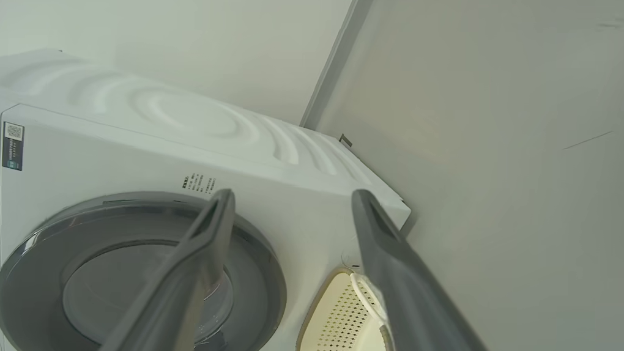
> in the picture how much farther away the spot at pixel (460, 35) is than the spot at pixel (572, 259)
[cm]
28.0
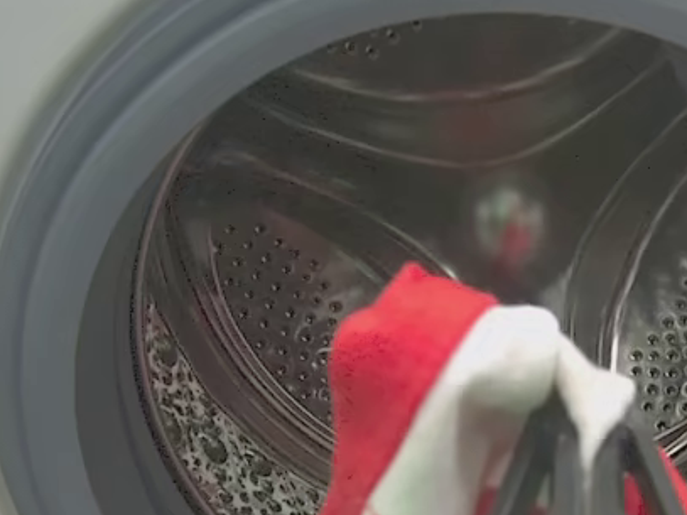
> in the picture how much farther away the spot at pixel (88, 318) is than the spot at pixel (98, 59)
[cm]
3.9
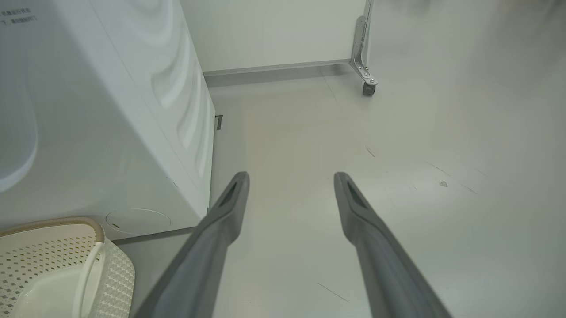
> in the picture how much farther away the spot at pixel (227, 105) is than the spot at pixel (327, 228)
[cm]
35.0
